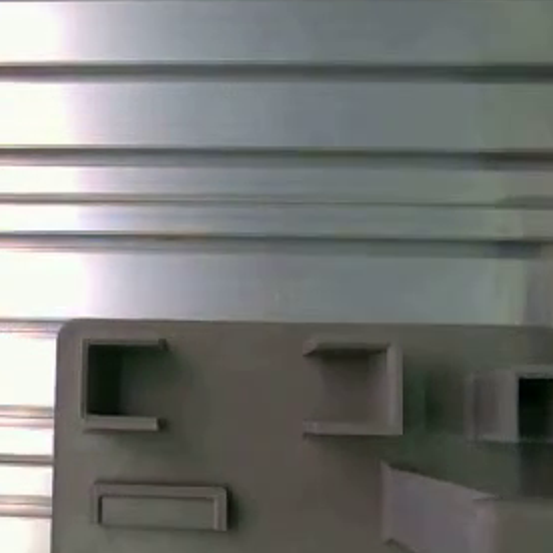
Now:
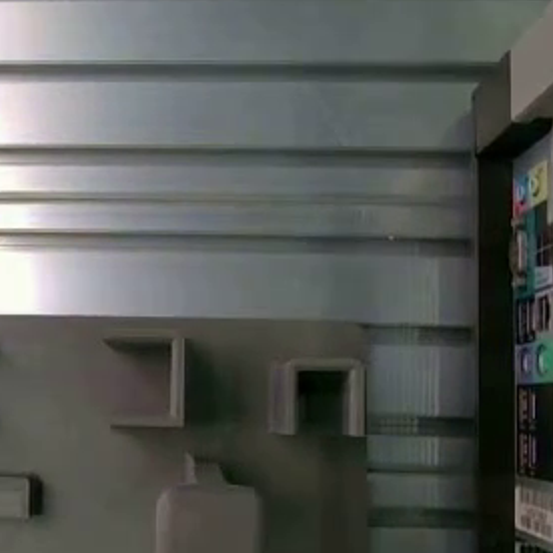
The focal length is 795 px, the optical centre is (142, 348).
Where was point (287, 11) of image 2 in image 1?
[471, 11]
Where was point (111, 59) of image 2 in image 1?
[290, 59]
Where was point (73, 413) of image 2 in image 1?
[261, 421]
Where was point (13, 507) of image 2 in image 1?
[207, 518]
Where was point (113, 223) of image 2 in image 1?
[296, 227]
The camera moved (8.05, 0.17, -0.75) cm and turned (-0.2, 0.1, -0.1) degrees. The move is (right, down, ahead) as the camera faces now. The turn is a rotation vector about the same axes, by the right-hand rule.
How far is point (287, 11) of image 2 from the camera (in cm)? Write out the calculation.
In image 1: (471, 11)
Lens distortion: small
Corrected for the turn = (471, 11) rotated by (0.2, -0.1, 0.1) degrees = (470, 9)
Parallax in x = 470 - 287 = 183 px
Pixels from centre = 470 - 142 = 328 px
Depth = (focal length * move right - pixels from centre * move ahead) / parallax = (795 * 8.05 - 328 * (-0.75)) / 183 = (6399.75 - (-246)) / 183 = 6645.75 / 183 = 36.3 cm
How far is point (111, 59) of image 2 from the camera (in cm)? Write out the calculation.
In image 1: (290, 59)
Lens distortion: small
Corrected for the turn = (290, 59) rotated by (0.2, -0.1, 0.1) degrees = (289, 56)
Parallax in x = 289 - 111 = 178 px
Pixels from centre = 289 - 142 = 147 px
Depth = (focal length * move right - pixels from centre * move ahead) / parallax = (795 * 8.05 - 147 * (-0.75)) / 178 = (6399.75 - (-110.25)) / 178 = 6510 / 178 = 36.6 cm
